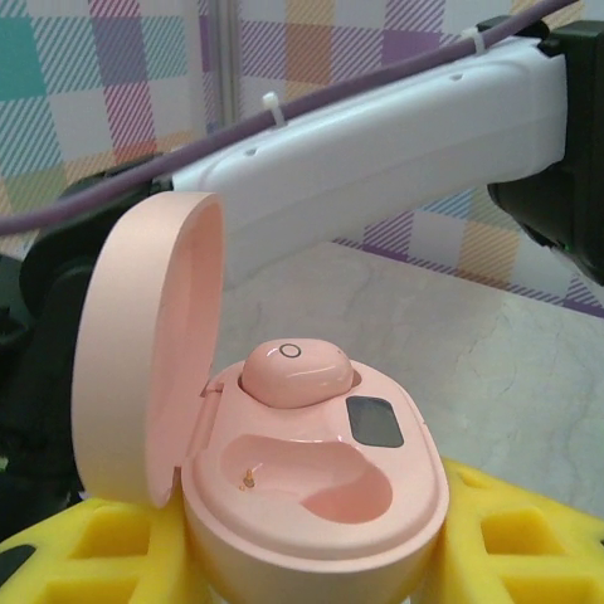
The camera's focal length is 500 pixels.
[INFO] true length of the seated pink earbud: 21 mm.
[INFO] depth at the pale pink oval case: 76 mm.
